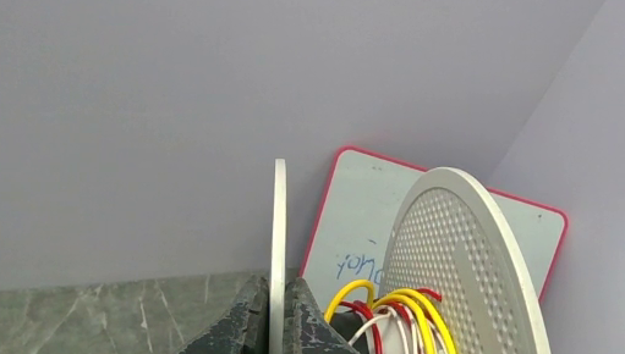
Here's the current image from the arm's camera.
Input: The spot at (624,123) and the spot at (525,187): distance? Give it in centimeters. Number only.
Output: 20.8
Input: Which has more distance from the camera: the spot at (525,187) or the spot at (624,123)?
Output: spot at (525,187)
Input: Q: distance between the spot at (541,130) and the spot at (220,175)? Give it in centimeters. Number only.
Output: 57.6
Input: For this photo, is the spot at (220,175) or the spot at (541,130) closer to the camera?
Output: spot at (220,175)
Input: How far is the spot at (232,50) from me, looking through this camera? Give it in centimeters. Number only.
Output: 69.3
